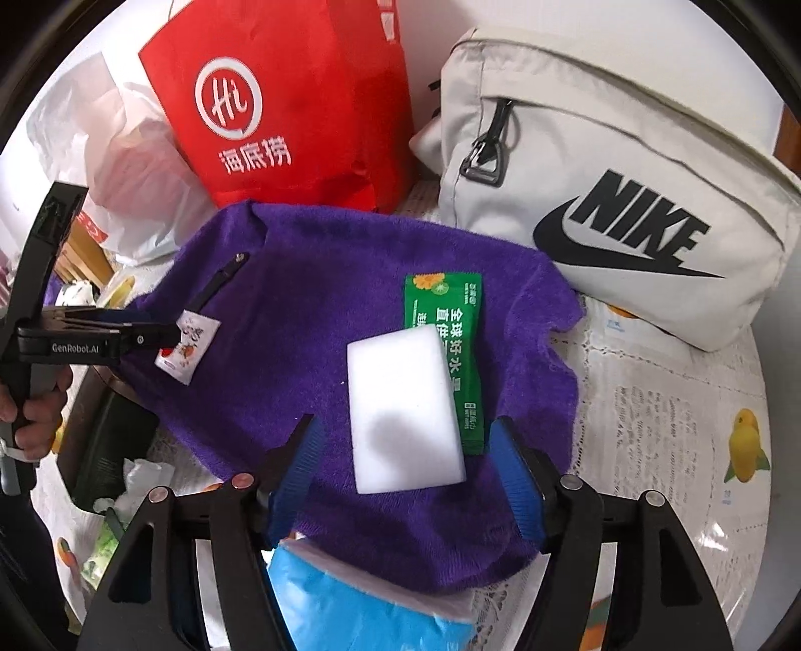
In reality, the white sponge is 49 millimetres wide.
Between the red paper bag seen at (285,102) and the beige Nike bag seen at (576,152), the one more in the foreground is the beige Nike bag.
